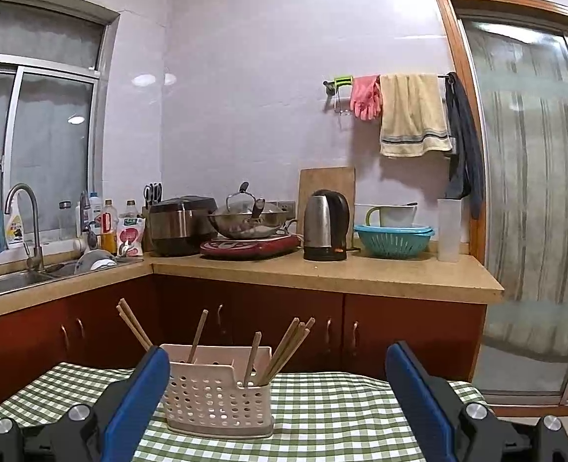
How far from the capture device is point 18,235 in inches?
39.41

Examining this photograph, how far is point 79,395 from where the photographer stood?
471 millimetres

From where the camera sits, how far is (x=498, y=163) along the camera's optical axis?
120.6cm

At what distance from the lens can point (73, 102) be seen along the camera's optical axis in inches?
54.47

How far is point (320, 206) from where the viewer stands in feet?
3.268

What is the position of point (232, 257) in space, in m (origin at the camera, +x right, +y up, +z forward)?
(-0.175, -0.088, 1.037)

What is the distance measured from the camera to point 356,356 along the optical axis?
2.457 ft

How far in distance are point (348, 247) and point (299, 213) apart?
280 millimetres

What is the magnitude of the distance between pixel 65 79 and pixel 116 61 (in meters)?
0.333

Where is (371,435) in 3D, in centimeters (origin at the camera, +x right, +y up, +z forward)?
(14.6, -32.5, 39.6)

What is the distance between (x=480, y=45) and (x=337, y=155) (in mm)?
1074

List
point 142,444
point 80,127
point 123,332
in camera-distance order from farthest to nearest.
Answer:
point 80,127 → point 123,332 → point 142,444

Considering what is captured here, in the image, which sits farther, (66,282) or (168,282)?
(168,282)

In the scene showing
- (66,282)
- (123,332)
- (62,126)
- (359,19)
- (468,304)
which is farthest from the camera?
(62,126)

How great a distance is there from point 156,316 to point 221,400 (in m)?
0.788

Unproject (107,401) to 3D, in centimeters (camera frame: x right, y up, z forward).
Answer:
(-5.5, -5.1, 7.1)

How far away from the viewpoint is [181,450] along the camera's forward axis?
36.4 cm

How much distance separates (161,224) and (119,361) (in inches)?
22.19

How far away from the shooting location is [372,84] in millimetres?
1109

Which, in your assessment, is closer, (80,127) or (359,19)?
(359,19)

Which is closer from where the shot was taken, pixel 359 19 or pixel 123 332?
pixel 123 332

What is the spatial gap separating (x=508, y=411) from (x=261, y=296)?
149.4cm

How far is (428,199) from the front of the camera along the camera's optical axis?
114.7 centimetres
